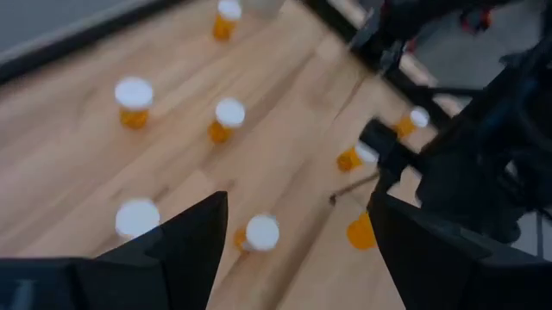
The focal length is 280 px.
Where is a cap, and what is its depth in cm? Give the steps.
Location: (230, 110)
Opposite edges: (216, 112), (244, 112)
Apparent size = 244 - 216 = 28 px
Real size ≈ 4.4 cm
Distance from the camera = focal length × real size / apparent size = 280 × 4.4 / 28 = 44.0 cm
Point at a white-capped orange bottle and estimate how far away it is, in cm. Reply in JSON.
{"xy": [133, 89], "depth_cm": 36.8}
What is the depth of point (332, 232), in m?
0.444
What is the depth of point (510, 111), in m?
0.222
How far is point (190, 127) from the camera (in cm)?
45.6
